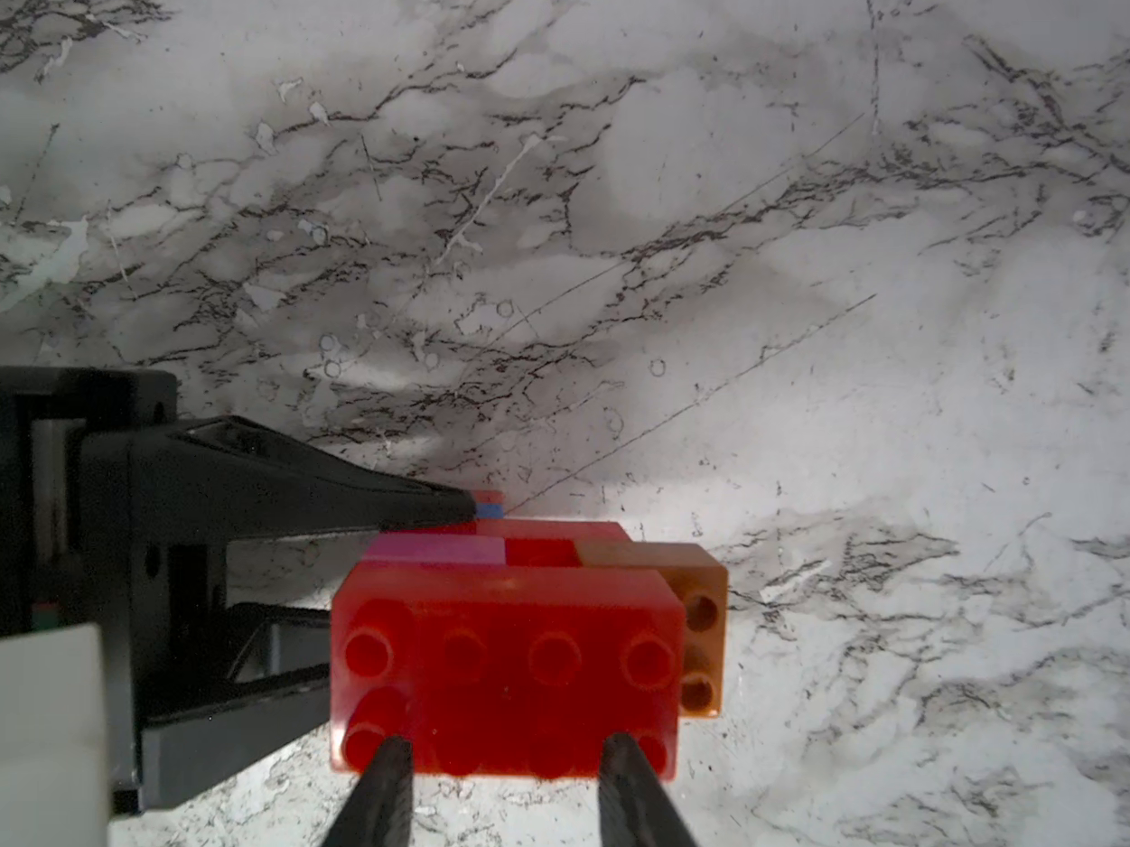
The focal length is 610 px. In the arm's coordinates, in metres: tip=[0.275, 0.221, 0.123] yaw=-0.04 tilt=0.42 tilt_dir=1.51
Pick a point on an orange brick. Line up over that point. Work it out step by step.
Orange brick: at (701, 637)
Going straight down, the gripper lands at: (512, 731)
Gap right in the picture ≈ 0.041 m
Gap up in the picture ≈ 0.010 m
Picture right, in the arm's axes = (cos(yaw), sin(yaw)) = (cos(-0.04), sin(-0.04)) = (0.999, -0.040)
Picture up, in the arm's axes = (-sin(yaw), cos(yaw)) = (0.040, 0.999)
Move = gap right * picture right + gap up * picture up = 0.041 * (0.999, -0.040) + 0.010 * (0.040, 0.999) = (0.041, 0.008) m
Goal = tip + move = (0.275, 0.221) + (0.041, 0.008) = (0.316, 0.229) m
Distance to move = sqrt(0.041^2 + 0.008^2) = 0.042 m
Lined up before the move (within 0.02 m)? 0.042 >= 0.02, so no
